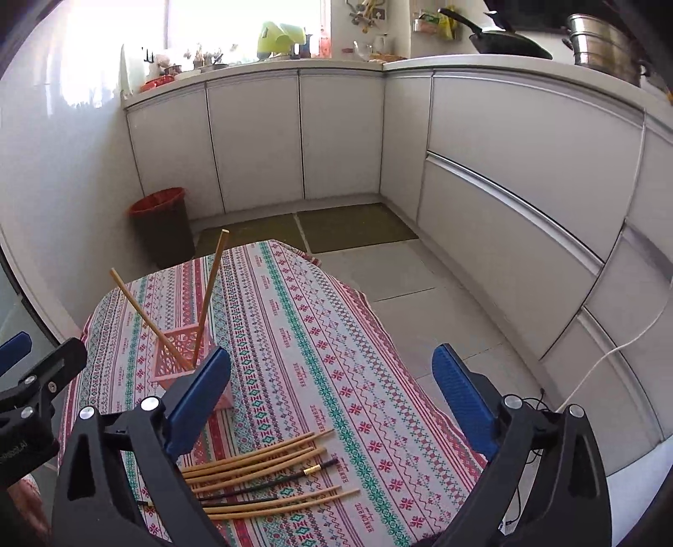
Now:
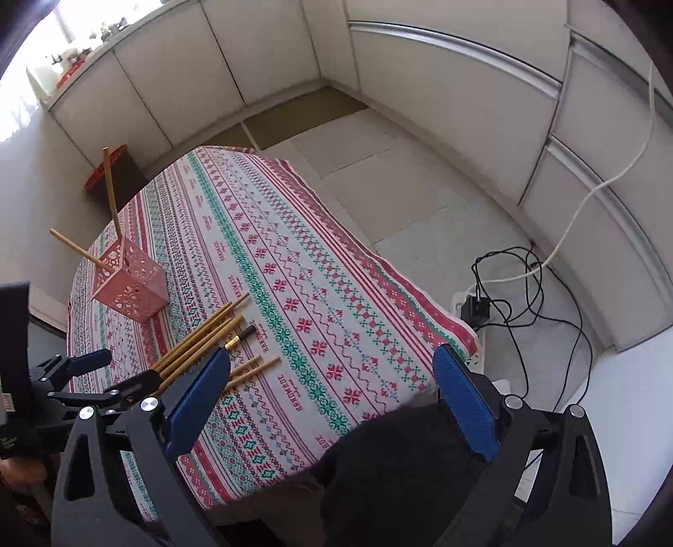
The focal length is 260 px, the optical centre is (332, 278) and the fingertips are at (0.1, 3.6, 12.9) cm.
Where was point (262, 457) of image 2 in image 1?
out of view
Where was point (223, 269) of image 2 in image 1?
[304, 396]
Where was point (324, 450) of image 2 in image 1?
out of view
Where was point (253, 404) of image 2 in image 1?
[326, 523]
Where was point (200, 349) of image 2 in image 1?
[272, 468]
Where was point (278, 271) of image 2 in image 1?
[364, 414]
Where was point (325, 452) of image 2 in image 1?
out of view
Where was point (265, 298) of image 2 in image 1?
[349, 436]
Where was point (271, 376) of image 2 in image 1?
[348, 503]
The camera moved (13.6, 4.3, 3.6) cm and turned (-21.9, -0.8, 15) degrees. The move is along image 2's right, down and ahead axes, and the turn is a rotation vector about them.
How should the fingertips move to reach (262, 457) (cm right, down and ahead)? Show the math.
Match in image 1: out of view, so can't triangulate
Estimated depth: about 20.7 cm
Right of the camera: about -7.0 cm
Down from the camera: about 17.9 cm
Offset = (right, down, depth) - fingertips = (-7.0, 17.9, 20.7) - (0.1, 3.6, 12.9) = (-7.1, 14.3, 7.8) cm
Between the fingers? no
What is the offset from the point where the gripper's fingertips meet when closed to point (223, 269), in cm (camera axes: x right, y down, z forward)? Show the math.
Match in image 1: (304, 396)
Lens distortion: too large to triangulate
Estimated depth: about 32.0 cm
Right of the camera: about -14.3 cm
Down from the camera: about -1.1 cm
Offset = (right, down, depth) - fingertips = (-14.3, -1.1, 32.0) - (0.1, 3.6, 12.9) = (-14.4, -4.7, 19.1) cm
Between the fingers? no
